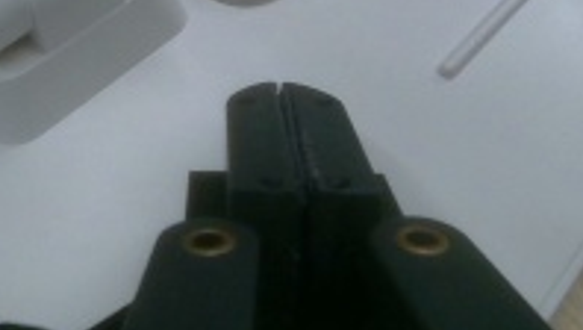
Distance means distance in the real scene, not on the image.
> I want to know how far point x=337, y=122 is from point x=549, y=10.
3.0 in
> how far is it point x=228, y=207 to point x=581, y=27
3.9 in
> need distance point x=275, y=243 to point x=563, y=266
2.3 in
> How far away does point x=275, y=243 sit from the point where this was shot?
3.0 in
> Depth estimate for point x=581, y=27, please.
5.6 in
